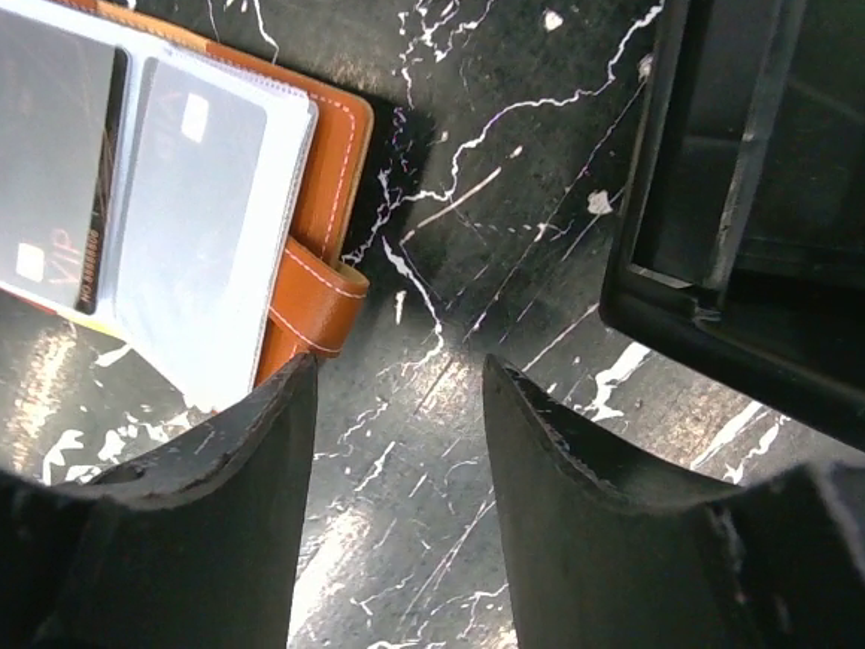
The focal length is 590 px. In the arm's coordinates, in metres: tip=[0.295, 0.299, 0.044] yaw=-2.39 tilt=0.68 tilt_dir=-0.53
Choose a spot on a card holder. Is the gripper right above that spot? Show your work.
Card holder: at (318, 291)
Spot straight below the gripper: (427, 337)
Offset right in the picture ≈ -0.021 m
Offset up in the picture ≈ 0.021 m
Picture right, in the arm's axes = (cos(yaw), sin(yaw)) = (cos(-2.39), sin(-2.39)) = (-0.731, -0.683)
Picture up, in the arm's axes = (-sin(yaw), cos(yaw)) = (0.683, -0.731)
Move = offset right × picture right + offset up × picture up = -0.021 × (-0.731, -0.683) + 0.021 × (0.683, -0.731) = (0.030, -0.001) m
Target = tip + move = (0.295, 0.299) + (0.030, -0.001) = (0.325, 0.298) m
Length of the move = √(0.030² + (-0.001)²) = 0.030 m
Lined up (within 0.02 m)? 0.030 ≥ 0.02, so no
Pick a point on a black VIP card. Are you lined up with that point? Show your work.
Black VIP card: at (46, 85)
Spot straight below the gripper: (427, 337)
Offset right in the picture ≈ -0.112 m
Offset up in the picture ≈ 0.076 m
Picture right, in the arm's axes = (cos(yaw), sin(yaw)) = (cos(-2.39), sin(-2.39)) = (-0.731, -0.683)
Picture up, in the arm's axes = (-sin(yaw), cos(yaw)) = (0.683, -0.731)
Move = offset right × picture right + offset up × picture up = -0.112 × (-0.731, -0.683) + 0.076 × (0.683, -0.731) = (0.134, 0.021) m
Target = tip + move = (0.295, 0.299) + (0.134, 0.021) = (0.429, 0.320) m
Length of the move = √(0.134² + 0.021²) = 0.136 m
Lined up (within 0.02 m)? 0.136 ≥ 0.02, so no
